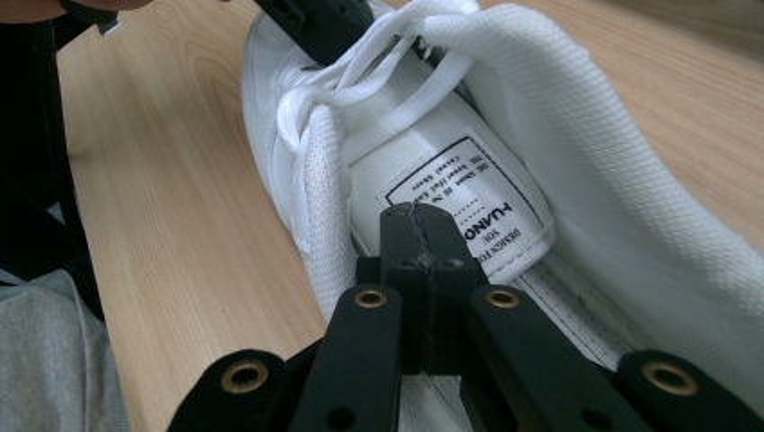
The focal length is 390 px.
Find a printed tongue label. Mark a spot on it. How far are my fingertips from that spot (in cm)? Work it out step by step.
Where the fingertips would meet: at (412, 238), depth ≈ 11.2 cm
Printed tongue label: at (460, 180), depth ≈ 12.0 cm
Forward = object depth - fingertip depth = 12.0 - 11.2 = 0.8 cm
Right of the fingertips ≈ 1.5 cm
Down from the fingertips ≈ -1.7 cm
Distance = √(forward² + right² + down²) = √(0.8² + 1.5² + (-1.7)²) = 2.4 cm
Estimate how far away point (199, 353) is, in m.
0.19
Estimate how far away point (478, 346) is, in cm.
6.6
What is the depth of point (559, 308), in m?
0.14
